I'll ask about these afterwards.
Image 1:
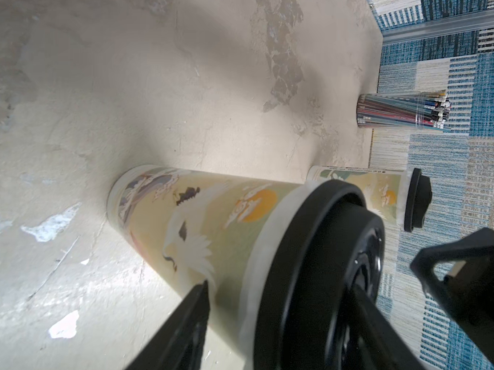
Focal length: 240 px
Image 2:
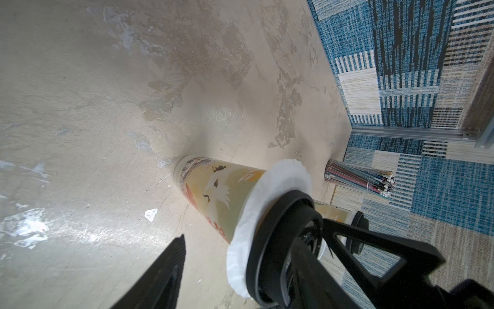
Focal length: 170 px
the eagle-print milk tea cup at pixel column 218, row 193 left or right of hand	left
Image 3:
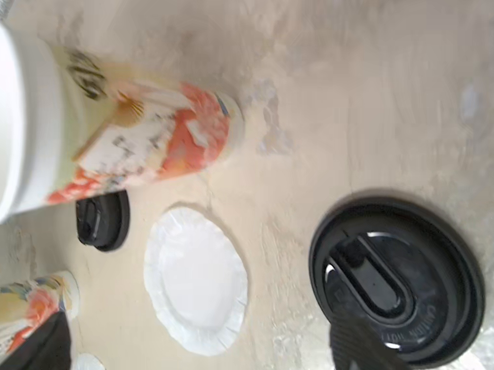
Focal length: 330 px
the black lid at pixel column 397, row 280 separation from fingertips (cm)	13.3
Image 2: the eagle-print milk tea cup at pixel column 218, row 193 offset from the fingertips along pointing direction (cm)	6.3
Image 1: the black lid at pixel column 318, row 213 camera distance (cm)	8.1
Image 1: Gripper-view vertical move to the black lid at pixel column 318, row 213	up
